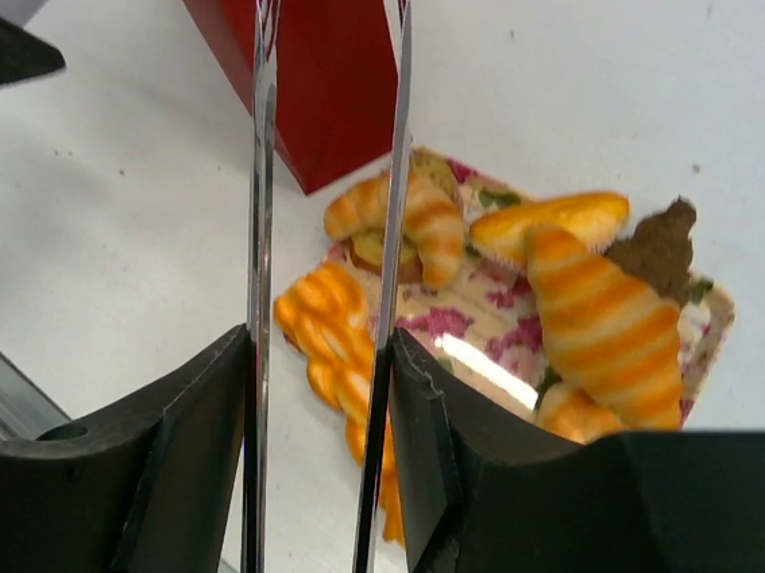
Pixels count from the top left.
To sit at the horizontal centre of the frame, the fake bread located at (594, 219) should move left.
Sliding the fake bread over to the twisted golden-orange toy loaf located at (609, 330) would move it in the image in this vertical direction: down.
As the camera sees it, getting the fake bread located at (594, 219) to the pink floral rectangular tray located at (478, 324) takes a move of 7.0 cm to the left, 7.9 cm down and 5.1 cm forward.
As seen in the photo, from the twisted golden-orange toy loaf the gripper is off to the left.
